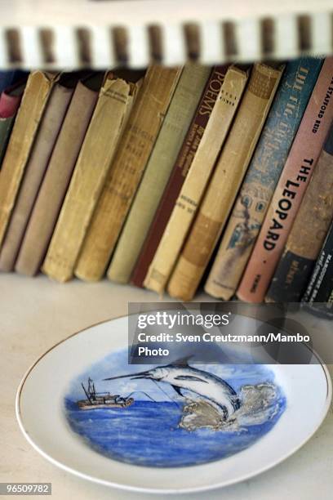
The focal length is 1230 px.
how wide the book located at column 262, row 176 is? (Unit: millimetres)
25
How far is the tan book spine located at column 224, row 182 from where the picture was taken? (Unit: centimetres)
98.0
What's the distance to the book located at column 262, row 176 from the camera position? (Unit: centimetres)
97.5
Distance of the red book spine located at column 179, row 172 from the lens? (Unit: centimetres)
99.8
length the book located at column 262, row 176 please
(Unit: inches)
8.0
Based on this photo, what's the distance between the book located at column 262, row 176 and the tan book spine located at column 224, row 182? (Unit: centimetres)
3.0
